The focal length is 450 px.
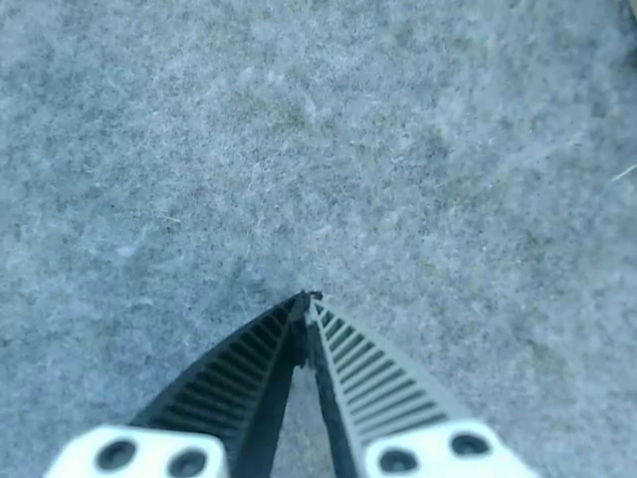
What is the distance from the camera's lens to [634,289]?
0.126 m

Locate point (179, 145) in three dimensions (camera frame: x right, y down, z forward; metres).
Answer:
(-0.044, -0.030, 0.144)

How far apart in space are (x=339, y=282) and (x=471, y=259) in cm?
3.9

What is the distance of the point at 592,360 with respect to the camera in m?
0.126

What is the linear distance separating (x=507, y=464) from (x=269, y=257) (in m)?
0.087

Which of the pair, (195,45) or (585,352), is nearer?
(585,352)

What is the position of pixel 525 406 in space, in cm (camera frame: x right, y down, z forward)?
(5.8, 4.6, 12.6)

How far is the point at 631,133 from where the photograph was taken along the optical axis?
131 millimetres

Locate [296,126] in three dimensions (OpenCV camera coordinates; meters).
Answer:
(-0.007, -0.036, 0.141)

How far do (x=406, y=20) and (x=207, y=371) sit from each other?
0.118 meters

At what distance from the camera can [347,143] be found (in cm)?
13.9

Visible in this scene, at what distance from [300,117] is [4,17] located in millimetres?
113

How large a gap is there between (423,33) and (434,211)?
0.184 feet

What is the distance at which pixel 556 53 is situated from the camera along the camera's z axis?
13.5cm

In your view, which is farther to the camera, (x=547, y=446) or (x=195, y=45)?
(x=195, y=45)

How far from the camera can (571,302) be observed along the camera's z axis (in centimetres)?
12.8

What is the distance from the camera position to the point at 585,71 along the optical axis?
134 millimetres

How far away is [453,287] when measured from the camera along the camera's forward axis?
131 millimetres

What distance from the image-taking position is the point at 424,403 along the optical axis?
0.270 feet

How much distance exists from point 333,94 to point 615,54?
8.4 centimetres
